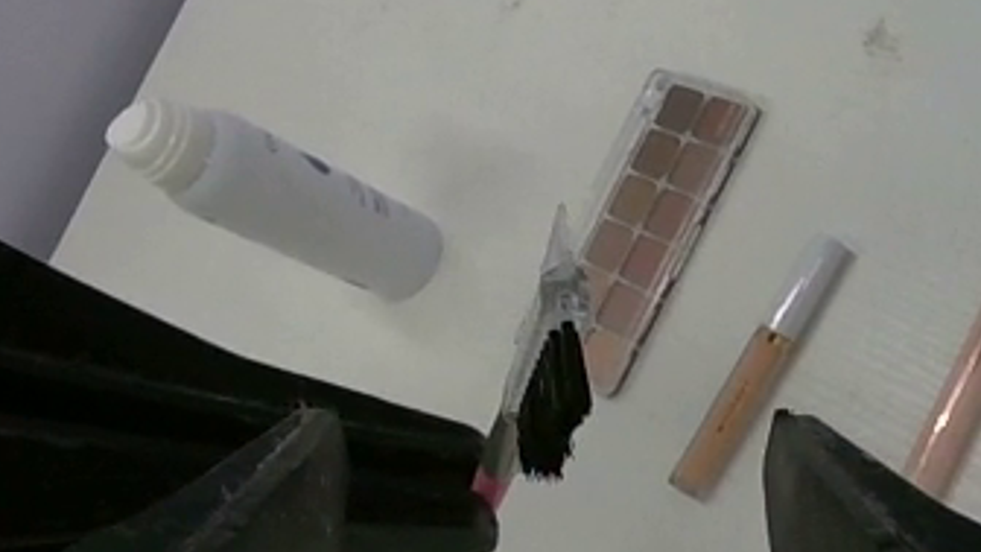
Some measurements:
### Starting at the white bottle at <226, 170> in the picture, which horizontal direction leads toward the brown eyeshadow palette, right or left?
(1) right (2) left
1

### In this frame rotated by 180 degrees, is the white bottle at <226, 170> to the left or right of the brown eyeshadow palette?
(1) left (2) right
2

